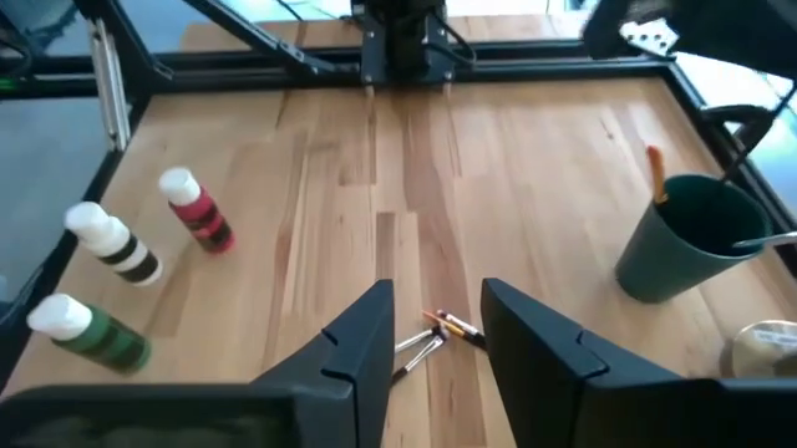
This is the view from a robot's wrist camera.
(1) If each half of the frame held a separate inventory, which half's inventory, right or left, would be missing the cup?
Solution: Left.
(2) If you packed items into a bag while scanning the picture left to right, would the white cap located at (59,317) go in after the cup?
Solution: No.
